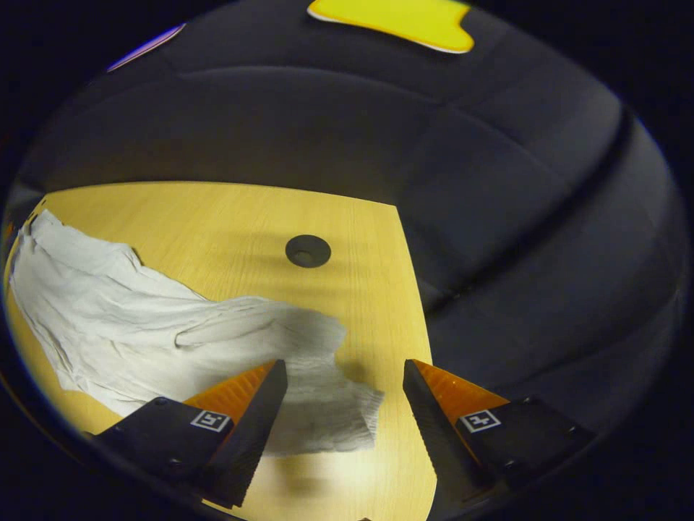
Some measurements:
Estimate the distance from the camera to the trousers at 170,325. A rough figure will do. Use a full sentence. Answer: The estimated depth of the trousers at 170,325 from the camera is 16 cm.
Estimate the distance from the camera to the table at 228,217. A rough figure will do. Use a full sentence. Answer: The estimated depth of the table at 228,217 from the camera is 29 cm.
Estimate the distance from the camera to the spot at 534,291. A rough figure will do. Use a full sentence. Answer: The estimated depth of the spot at 534,291 from the camera is 31 cm.
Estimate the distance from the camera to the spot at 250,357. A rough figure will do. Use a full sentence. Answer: The estimated depth of the spot at 250,357 from the camera is 17 cm.
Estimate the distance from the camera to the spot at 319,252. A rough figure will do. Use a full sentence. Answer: The estimated depth of the spot at 319,252 from the camera is 28 cm.
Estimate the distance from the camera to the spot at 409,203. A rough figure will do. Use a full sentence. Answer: The estimated depth of the spot at 409,203 from the camera is 39 cm.
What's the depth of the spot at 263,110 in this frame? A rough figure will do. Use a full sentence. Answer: From where the picture was taken, the spot at 263,110 is about 22 cm away.
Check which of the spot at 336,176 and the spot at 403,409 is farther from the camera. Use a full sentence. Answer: Comparing the spot at 336,176 with the spot at 403,409, the object at greater depth is the spot at 336,176.
